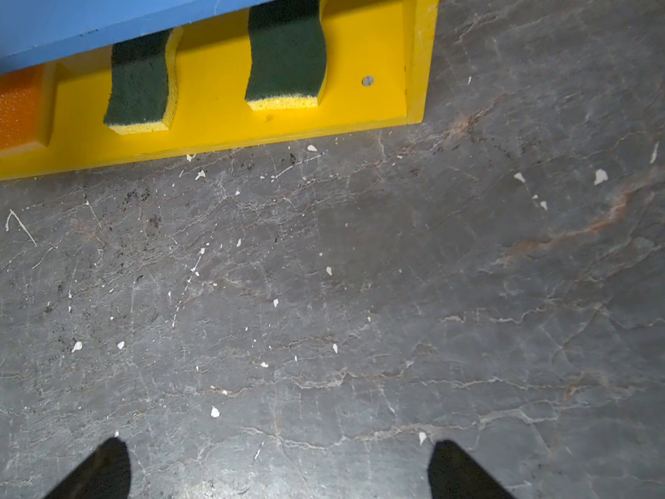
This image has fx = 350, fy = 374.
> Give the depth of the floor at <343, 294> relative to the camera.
0.28 m.
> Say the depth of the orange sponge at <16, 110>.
0.35 m.
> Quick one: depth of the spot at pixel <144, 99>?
0.32 m.
